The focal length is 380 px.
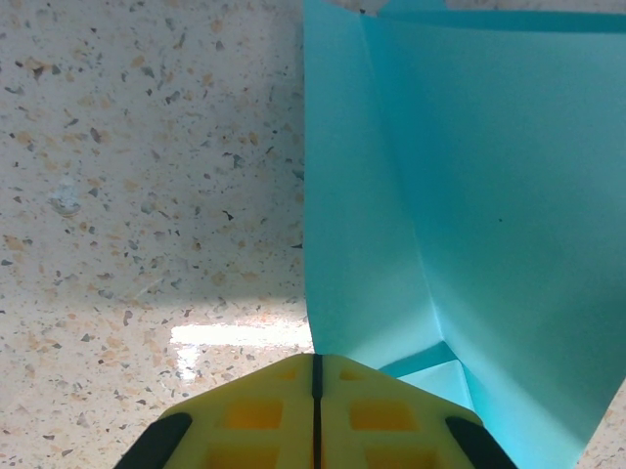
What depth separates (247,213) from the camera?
0.107 meters

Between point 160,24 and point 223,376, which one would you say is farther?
point 223,376

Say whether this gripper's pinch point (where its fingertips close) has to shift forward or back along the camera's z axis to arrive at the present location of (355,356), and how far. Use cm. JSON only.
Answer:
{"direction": "forward", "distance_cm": 2.2}

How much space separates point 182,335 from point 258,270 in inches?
1.23

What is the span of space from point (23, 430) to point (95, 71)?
0.362 feet

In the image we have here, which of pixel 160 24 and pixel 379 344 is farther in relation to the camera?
pixel 379 344

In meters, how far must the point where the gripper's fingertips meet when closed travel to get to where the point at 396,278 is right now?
0.037

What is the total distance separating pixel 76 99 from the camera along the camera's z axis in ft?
0.312

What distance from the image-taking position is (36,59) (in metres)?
0.092

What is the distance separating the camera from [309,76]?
0.327 ft

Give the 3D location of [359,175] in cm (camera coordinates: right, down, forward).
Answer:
(1.3, -1.6, 10.6)

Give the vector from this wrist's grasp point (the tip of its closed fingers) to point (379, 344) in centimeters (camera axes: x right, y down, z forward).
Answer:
(1.9, -0.1, 2.3)

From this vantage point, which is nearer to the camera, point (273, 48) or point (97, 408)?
point (273, 48)

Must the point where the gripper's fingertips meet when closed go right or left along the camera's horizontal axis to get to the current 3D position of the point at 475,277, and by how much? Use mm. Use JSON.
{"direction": "right", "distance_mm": 42}

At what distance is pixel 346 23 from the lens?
9.7 cm

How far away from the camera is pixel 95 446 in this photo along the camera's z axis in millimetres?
122

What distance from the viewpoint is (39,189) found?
0.327 ft

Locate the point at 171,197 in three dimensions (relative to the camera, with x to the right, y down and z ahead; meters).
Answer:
(-0.039, -0.010, 0.104)

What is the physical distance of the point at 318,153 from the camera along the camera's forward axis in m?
0.104

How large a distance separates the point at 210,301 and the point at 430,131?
78mm

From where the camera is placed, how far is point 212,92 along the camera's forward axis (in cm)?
9.8

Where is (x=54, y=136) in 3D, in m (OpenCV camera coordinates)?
(-0.066, -0.025, 0.097)

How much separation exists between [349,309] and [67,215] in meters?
0.082

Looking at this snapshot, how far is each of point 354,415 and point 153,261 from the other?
2.80 inches

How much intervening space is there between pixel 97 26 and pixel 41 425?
118 mm
